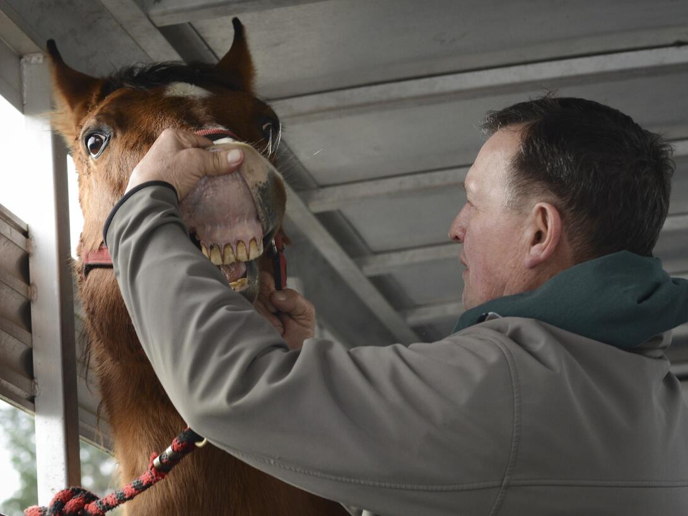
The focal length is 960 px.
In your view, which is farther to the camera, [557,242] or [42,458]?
[42,458]

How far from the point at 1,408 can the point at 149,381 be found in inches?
309

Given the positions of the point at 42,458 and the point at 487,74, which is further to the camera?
the point at 487,74

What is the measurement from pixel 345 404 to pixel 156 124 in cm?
127

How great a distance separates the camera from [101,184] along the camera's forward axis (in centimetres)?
280

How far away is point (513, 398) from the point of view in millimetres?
1752

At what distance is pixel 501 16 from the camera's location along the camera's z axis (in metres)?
3.75

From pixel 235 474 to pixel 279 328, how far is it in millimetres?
431

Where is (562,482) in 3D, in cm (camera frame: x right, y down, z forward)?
(40, 41, 177)

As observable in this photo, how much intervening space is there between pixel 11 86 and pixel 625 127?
2.32 metres

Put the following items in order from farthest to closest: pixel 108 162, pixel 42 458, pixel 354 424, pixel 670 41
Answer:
1. pixel 670 41
2. pixel 42 458
3. pixel 108 162
4. pixel 354 424

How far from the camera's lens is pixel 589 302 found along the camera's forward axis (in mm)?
1912

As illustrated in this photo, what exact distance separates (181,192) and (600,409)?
1.02 meters

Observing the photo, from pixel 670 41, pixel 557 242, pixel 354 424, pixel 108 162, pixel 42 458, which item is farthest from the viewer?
pixel 670 41

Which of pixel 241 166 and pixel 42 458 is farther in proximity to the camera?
pixel 42 458

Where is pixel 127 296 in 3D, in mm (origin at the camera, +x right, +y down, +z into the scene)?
(-430, 76, 1902)

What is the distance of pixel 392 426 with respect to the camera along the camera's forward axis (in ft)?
5.66

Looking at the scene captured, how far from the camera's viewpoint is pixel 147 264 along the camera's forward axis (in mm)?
1860

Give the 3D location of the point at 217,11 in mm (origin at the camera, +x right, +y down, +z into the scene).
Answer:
(-445, -870, 3385)

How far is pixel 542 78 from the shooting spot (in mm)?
3925

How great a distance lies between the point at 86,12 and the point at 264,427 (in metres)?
2.26

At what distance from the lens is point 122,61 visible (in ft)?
12.2

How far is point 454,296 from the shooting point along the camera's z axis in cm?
606
